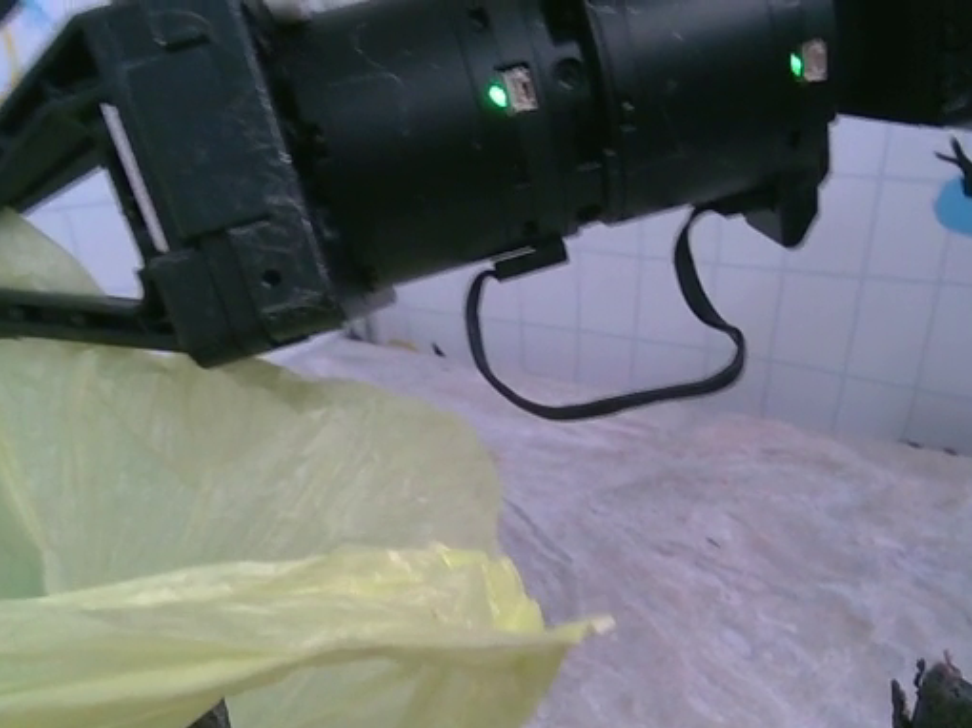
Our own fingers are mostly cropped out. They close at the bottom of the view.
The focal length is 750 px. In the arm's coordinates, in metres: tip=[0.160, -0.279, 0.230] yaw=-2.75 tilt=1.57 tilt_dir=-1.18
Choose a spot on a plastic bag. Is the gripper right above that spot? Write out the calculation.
Plastic bag: pixel (182, 538)
Spot straight below the gripper: below the image
Error right in the image ≈ -0.082 m
Error up in the image ≈ 0.061 m
Image right, in the arm's axes = (cos(yaw), sin(yaw)) = (cos(-2.75), sin(-2.75)) = (-0.924, -0.382)
Image up, in the arm's axes = (-sin(yaw), cos(yaw)) = (0.382, -0.924)
Move = error right × image right + error up × image up = -0.082 × (-0.924, -0.382) + 0.061 × (0.382, -0.924) = (0.099, -0.025) m
Target = tip + move = (0.160, -0.279) + (0.099, -0.025) = (0.259, -0.304) m
Distance to move = √(0.099² + (-0.025)²) = 0.102 m
Lined up (within 0.02 m)? 0.102 ≥ 0.02, so no
